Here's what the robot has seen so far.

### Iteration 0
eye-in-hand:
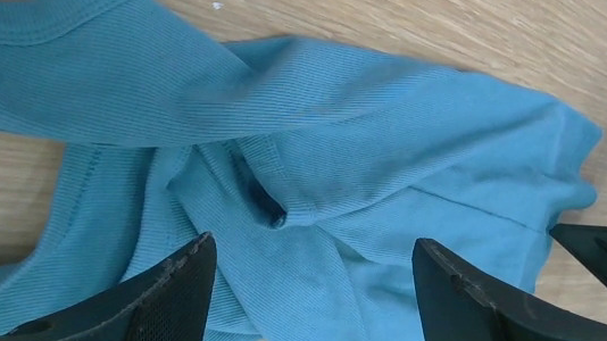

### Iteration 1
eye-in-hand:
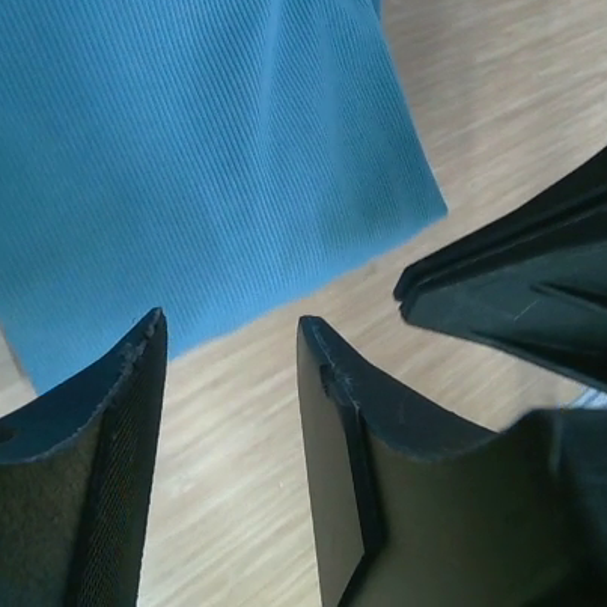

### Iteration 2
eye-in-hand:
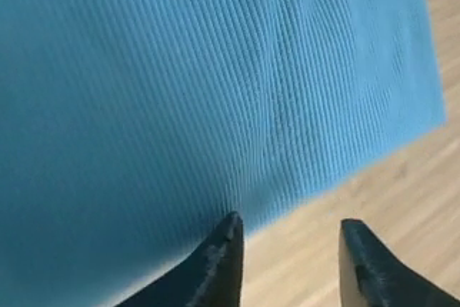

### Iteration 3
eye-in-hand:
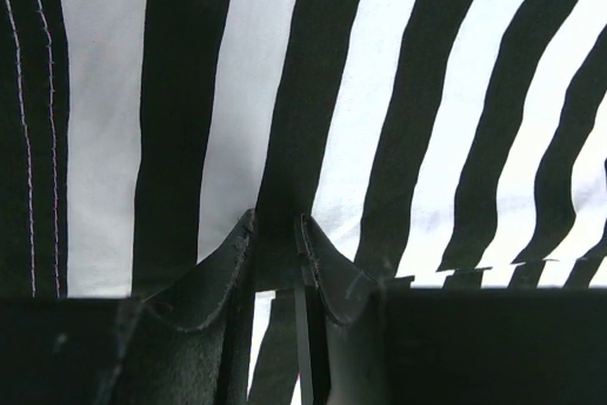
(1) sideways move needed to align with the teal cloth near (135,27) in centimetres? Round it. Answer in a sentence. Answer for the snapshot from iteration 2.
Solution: The off-center distance of the teal cloth near (135,27) from the gripper centerline is 4 centimeters left.
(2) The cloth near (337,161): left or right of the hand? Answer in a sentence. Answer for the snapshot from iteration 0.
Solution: To bring the tool in line with the cloth near (337,161), nudge it right.
